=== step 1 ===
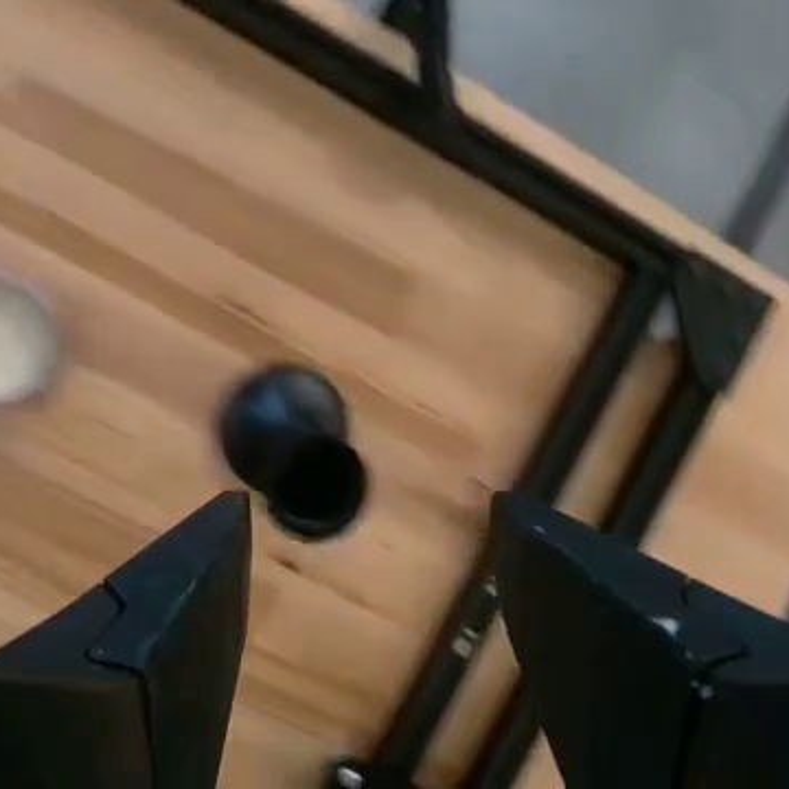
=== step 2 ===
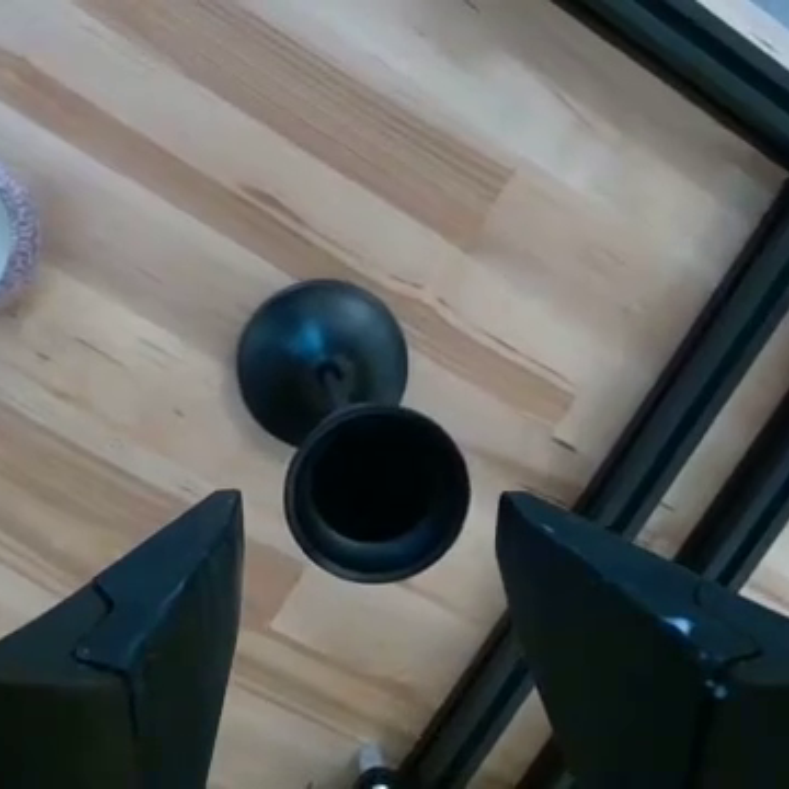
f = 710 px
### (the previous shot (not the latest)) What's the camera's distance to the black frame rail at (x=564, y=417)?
It's roughly 39.0 centimeters from the lens.

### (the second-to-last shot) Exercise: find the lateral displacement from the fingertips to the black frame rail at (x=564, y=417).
Something like 12.5 centimeters to the right.

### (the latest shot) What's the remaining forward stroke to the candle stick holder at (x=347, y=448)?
Roughly 2.4 centimeters.

